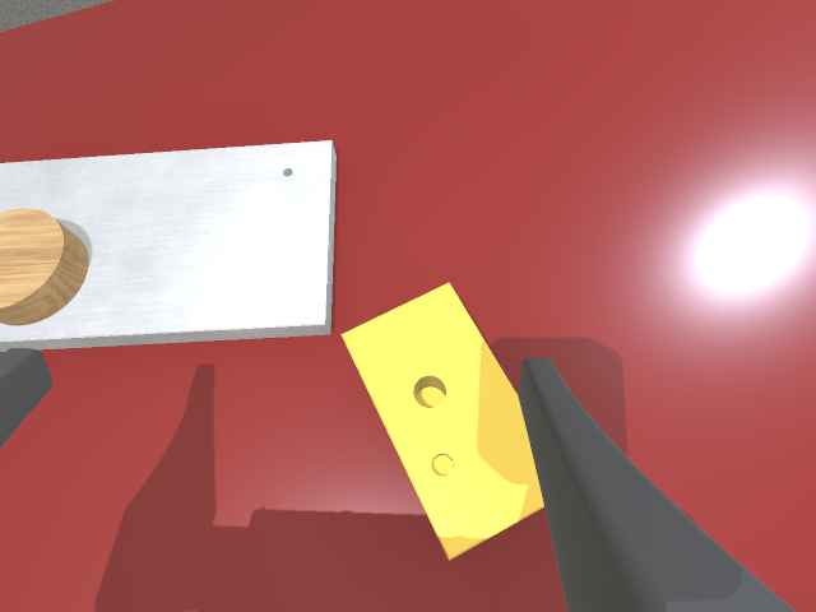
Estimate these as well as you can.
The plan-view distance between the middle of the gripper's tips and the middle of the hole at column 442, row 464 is 0.038m.
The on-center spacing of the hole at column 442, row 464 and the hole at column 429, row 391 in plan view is 0.021m.
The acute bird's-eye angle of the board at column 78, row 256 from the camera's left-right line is 2°.
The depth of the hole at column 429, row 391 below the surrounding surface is 0.013m.
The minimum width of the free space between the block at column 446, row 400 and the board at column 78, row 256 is 0.014m.
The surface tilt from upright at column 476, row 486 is 90°.
